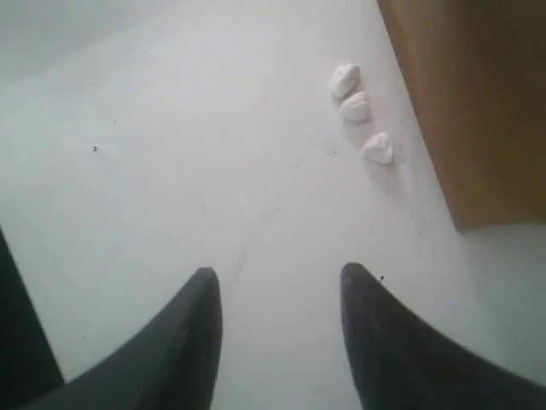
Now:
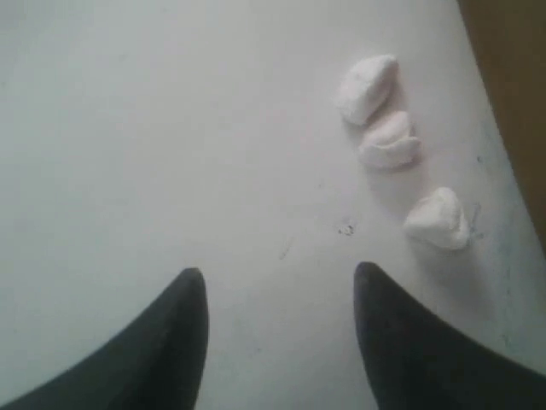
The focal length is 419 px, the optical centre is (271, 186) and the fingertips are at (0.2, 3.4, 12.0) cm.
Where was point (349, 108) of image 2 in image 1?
[335, 89]
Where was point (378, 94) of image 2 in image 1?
[349, 81]
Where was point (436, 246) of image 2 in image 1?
[377, 162]
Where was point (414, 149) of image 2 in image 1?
[367, 110]
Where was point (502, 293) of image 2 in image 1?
[413, 193]
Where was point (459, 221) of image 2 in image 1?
[388, 145]
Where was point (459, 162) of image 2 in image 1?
[391, 120]
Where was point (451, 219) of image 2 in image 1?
[384, 143]
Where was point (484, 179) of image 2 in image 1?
[404, 130]
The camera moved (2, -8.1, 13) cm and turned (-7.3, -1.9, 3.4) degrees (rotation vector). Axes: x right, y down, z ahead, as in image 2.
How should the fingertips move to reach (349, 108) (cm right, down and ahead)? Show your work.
In image 1: (335, 89)
Lens distortion: small
Without the rotation = (335, 89) rotated by (7.3, 1.9, -3.4) degrees = (344, 26)
Parallax in y = 26 - 108 = -82 px
Pixels from centre = 26 - 186 = -160 px
Depth = (focal length * move down - pixels from centre * move ahead) / parallax = (419 * (-8.1) - (-160) * 13) / (-82) = (-3393.9 - (-2080)) / (-82) = -1313.9 / (-82) = 16.0 cm
Right of the camera = (x - centre x) * depth / focal length = (349 - 271) * 16.0 / 419 = 3.0 cm
Down from the camera = (y - centre y) * depth / focal length = (108 - 186) * 16.0 / 419 = -3.0 cm
From the fingertips = (right, down, depth) - fingertips = (3.0, -3.0, 16.0) - (0.2, 3.4, 12.0) = (2.8, -6.4, 4.0) cm
Between the fingers? no
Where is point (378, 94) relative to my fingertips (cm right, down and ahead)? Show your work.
In image 1: (349, 81)
Lens distortion: small
Without the rotation = (349, 81) rotated by (7.3, 1.9, -3.4) degrees = (359, 16)
Parallax in y = 16 - 94 = -78 px
Pixels from centre = 16 - 186 = -170 px
Depth = (focal length * move down - pixels from centre * move ahead) / parallax = (419 * (-8.1) - (-170) * 13) / (-78) = (-3393.9 - (-2210)) / (-78) = -1183.9 / (-78) = 15.2 cm
Right of the camera = (x - centre x) * depth / focal length = (378 - 271) * 15.2 / 419 = 3.9 cm
Down from the camera = (y - centre y) * depth / focal length = (94 - 186) * 15.2 / 419 = -3.3 cm
From the fingertips = (right, down, depth) - fingertips = (3.9, -3.3, 15.2) - (0.2, 3.4, 12.0) = (3.7, -6.7, 3.2) cm
Between the fingers? no
